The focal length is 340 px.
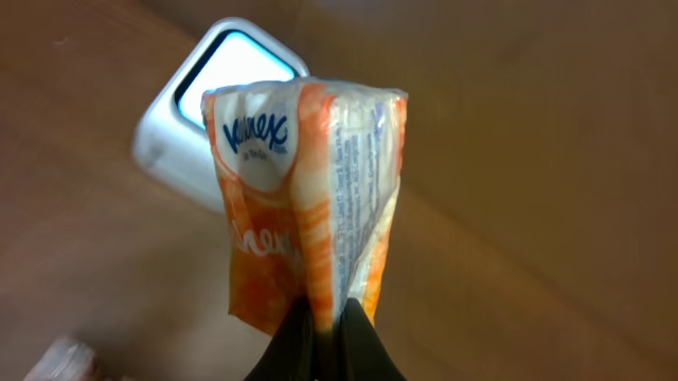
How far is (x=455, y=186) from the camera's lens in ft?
1.268

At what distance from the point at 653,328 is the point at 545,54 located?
0.460 meters

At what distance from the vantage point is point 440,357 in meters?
0.348

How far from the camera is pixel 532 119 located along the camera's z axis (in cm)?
28.2

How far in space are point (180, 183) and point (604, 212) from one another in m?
0.393

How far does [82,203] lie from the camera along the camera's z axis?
0.836 ft

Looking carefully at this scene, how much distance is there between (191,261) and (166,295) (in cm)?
3.0

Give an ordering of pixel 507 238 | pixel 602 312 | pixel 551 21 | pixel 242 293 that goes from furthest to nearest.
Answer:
pixel 602 312 > pixel 507 238 > pixel 551 21 > pixel 242 293

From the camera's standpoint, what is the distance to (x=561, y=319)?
1.461 feet

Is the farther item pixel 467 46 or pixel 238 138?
pixel 467 46

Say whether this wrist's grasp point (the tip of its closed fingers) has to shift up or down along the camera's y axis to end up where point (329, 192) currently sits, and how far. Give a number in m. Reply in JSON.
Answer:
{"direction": "up", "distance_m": 0.034}

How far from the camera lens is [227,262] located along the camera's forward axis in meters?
0.287

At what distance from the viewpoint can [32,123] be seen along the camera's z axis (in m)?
0.258

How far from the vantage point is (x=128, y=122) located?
11.38 inches

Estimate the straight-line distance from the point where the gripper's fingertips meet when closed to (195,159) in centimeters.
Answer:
19.3

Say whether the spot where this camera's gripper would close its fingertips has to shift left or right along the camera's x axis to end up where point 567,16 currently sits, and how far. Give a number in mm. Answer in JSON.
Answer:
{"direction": "right", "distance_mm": 146}

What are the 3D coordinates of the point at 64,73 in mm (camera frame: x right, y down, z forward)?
(-223, -95, 279)

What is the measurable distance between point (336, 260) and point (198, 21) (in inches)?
13.58

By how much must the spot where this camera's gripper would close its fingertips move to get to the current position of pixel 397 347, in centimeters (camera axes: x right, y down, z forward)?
(6.0, 11.9, 23.7)

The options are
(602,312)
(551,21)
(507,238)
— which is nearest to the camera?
(551,21)

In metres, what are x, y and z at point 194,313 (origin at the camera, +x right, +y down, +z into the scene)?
(-0.109, 0.096, 0.264)

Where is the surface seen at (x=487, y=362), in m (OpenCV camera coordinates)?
(0.166, 0.189, 0.372)

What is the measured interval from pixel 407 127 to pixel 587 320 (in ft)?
1.238

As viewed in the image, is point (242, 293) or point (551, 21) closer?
point (242, 293)

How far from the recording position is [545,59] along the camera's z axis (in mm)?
241

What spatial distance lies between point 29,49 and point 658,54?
453mm

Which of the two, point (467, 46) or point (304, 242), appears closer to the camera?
point (304, 242)
